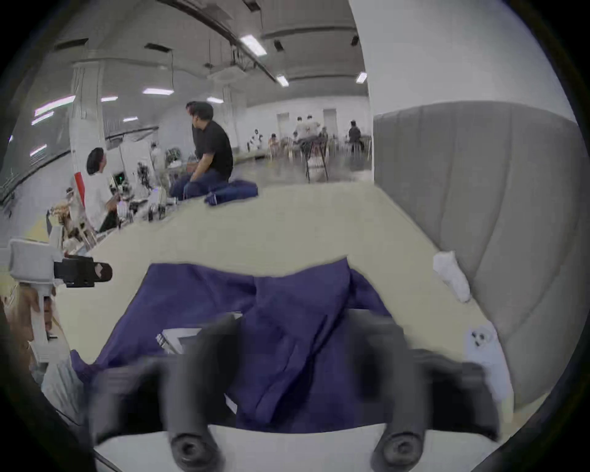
Input: Can you measure pixel [197, 307] to pixel [249, 269] in mm? Just the number.
Output: 149
Input: What's the range from the camera to pixel [197, 307] in mm? Just the number.
Output: 303
Input: Does pixel [281, 89] fall at a range of less than 5000 mm from the camera? (Y/N)
Output: N
Input: Range to pixel [276, 243] in mm? Just the number.
Output: 484
Input: how far away is pixel [290, 336] from the camera in this shot
In mm, please. Just the number.
Output: 230
Input: How far back from the lens is pixel [222, 186] in mm? Just the number.
Output: 915
Input: what is distance of pixel [249, 269] to the camera
In mm, please. Just the number.
Output: 402
